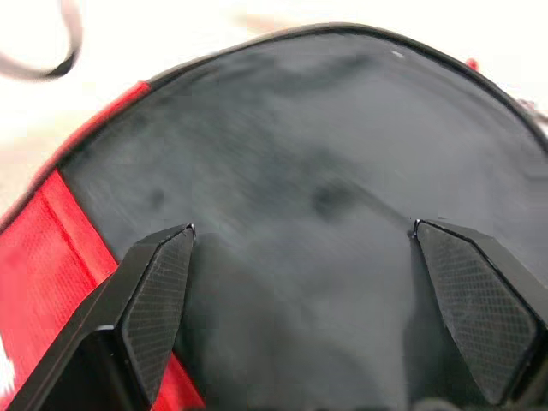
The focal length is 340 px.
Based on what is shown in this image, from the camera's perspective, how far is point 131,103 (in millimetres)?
140

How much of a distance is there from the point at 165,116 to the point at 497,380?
0.13 m

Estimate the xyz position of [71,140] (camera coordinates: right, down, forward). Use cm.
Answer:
(-8.2, -2.7, 13.8)

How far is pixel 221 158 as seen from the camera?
0.12 metres

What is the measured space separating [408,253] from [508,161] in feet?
0.20

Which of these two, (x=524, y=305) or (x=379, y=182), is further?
(x=379, y=182)

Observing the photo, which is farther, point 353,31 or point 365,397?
point 353,31

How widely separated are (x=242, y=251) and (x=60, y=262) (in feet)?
0.18

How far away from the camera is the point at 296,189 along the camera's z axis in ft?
0.38

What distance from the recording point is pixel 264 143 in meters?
0.13

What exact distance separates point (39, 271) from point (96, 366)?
0.197 feet

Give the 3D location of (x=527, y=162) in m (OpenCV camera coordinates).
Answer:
(0.097, -0.016, 0.125)

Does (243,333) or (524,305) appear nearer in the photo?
(524,305)

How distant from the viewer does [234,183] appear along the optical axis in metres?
0.12

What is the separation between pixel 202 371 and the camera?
86 millimetres

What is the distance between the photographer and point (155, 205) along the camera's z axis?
11.1 cm

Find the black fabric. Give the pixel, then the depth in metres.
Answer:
[325,170], 0.119 metres

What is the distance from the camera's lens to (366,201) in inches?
4.45
